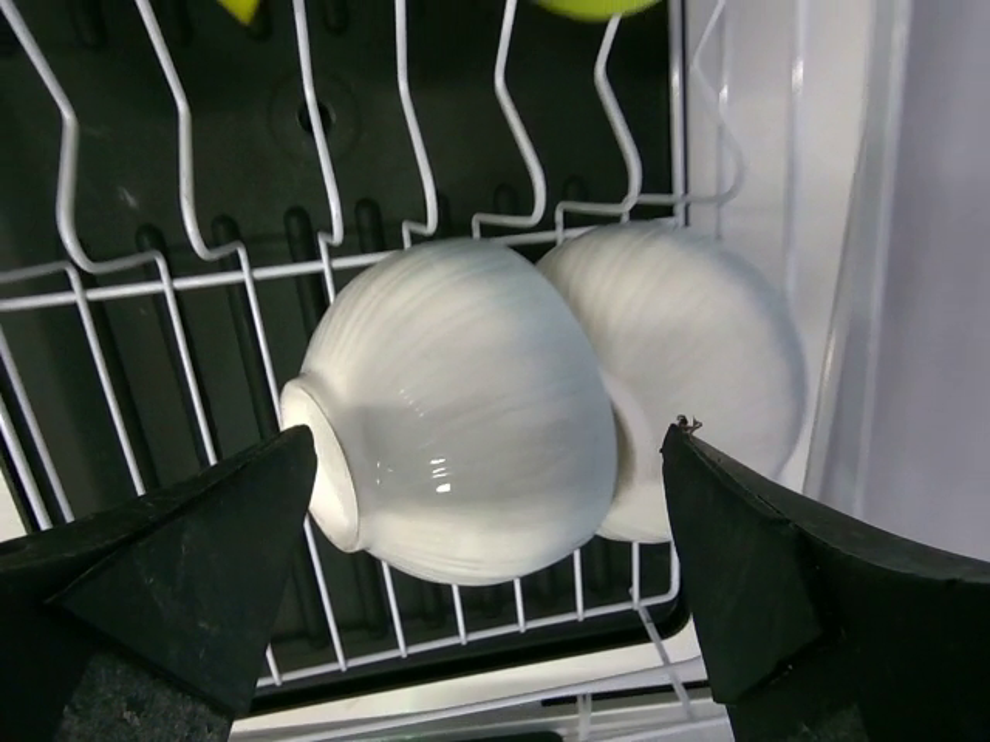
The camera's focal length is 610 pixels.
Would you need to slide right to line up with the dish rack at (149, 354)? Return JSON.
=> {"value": false}
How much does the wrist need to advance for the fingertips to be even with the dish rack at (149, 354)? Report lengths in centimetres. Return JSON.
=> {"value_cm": 8.6}
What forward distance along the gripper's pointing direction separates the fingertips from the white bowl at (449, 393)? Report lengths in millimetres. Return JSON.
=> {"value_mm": 15}
